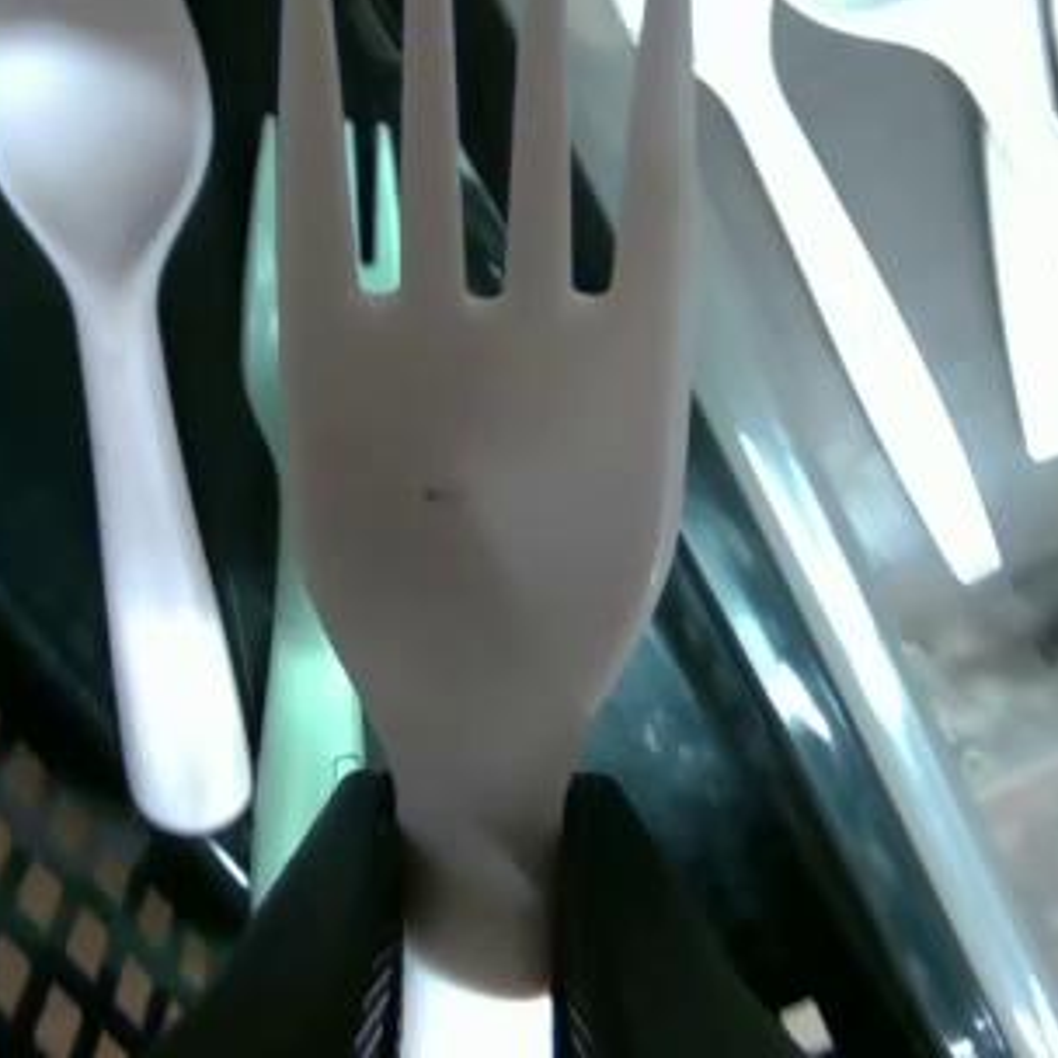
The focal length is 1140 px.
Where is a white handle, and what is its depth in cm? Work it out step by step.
Position in the image: (189, 777)
Edge pixels: (105, 579), (204, 562)
Span in the image = sqrt((204 - 105)**2 + (579 - 562)**2) = 100 px
Actual span ~ 1.7 cm
Distance = focal length * actual span / span in the image = 1140 * 1.7 / 100 = 19.4 cm
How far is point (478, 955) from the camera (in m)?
0.102
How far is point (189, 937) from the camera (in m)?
0.203
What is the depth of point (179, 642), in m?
0.192
